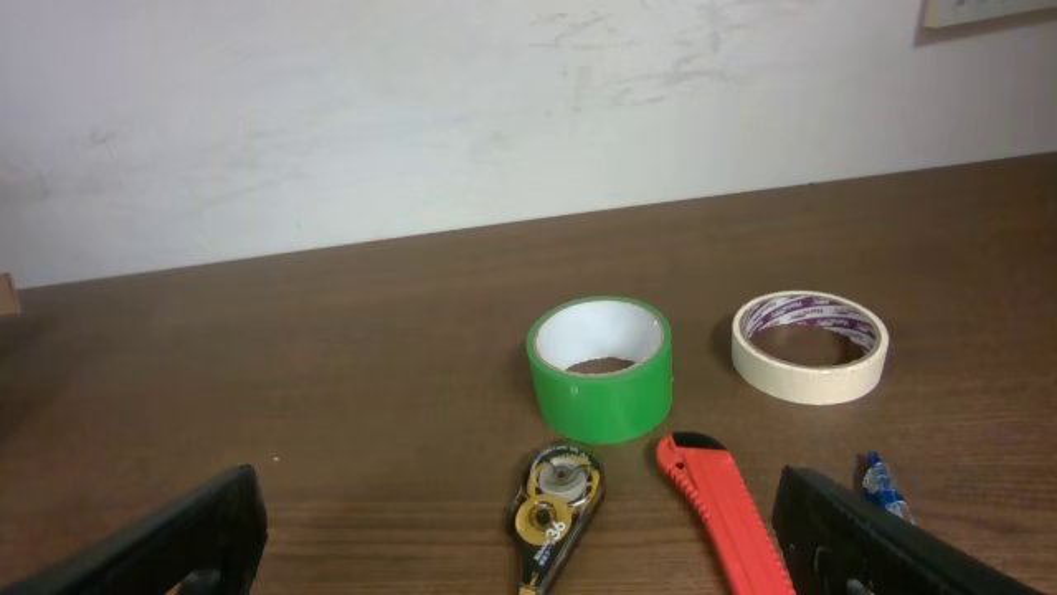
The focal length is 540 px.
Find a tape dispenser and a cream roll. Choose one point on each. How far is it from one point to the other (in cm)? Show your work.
Tape dispenser: pixel (554, 516), depth ≈ 27.2 cm
Cream roll: pixel (811, 344), depth ≈ 36.5 cm
Difference across the image ≈ 19.8 cm
Depth difference = 36.5 - 27.2 = 9.3 cm
Straight-line distance = √(difference across the image² + depth difference²) = √(19.8² + 9.3²) = 21.9 cm
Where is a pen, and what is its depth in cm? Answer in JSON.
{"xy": [879, 485], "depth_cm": 26.1}
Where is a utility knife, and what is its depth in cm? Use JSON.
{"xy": [725, 529], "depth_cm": 25.1}
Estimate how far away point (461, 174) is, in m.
0.606
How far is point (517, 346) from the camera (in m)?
0.422
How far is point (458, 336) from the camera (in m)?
0.450
